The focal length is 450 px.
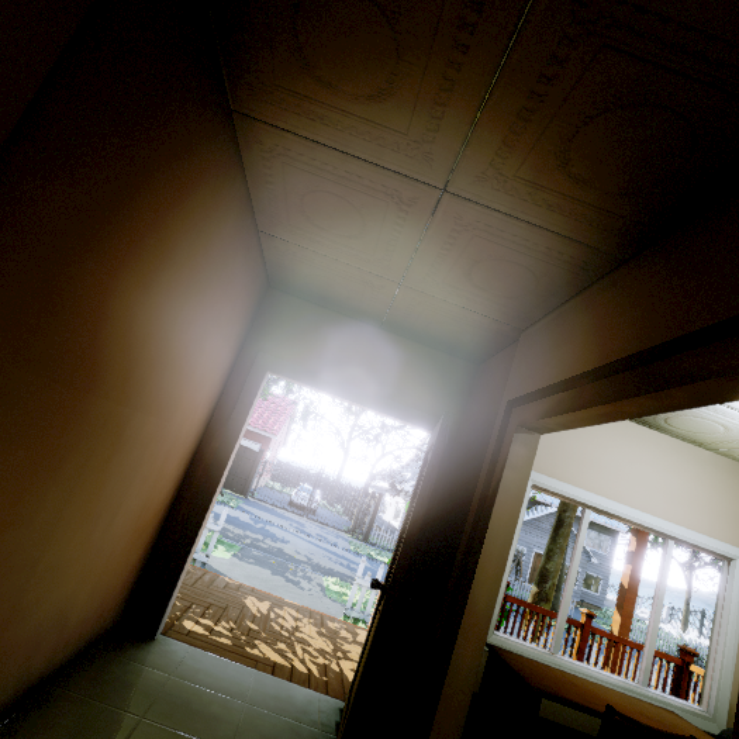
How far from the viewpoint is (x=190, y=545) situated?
3268 mm

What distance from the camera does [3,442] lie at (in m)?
1.30

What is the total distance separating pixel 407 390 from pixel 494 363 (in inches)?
28.8

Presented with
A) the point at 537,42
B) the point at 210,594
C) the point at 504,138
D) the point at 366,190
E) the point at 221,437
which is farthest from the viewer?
the point at 210,594

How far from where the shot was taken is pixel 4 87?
89cm

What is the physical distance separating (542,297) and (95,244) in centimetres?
217

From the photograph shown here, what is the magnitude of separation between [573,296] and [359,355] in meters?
1.79

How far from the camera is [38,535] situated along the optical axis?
1.66 meters

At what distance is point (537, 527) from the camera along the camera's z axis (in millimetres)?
31457

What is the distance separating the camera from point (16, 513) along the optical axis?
1474 millimetres

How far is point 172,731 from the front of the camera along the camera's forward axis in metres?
2.24

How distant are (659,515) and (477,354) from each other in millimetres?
2022

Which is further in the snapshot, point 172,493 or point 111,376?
point 172,493

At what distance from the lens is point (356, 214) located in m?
2.41

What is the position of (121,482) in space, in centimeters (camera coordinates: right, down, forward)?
(-127, 58, 224)

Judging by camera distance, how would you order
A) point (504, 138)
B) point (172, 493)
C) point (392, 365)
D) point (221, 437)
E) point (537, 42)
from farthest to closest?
point (392, 365)
point (221, 437)
point (172, 493)
point (504, 138)
point (537, 42)

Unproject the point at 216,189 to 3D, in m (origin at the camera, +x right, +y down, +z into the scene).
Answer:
(-0.73, -0.85, 2.13)

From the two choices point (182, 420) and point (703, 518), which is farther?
point (703, 518)

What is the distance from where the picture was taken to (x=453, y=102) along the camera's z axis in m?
1.59

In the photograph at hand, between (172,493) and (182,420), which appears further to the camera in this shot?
(172,493)

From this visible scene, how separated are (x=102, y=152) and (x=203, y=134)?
636 mm

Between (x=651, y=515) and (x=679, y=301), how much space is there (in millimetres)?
2890

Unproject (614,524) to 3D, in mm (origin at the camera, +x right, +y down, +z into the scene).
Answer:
(18663, 11901, 34947)
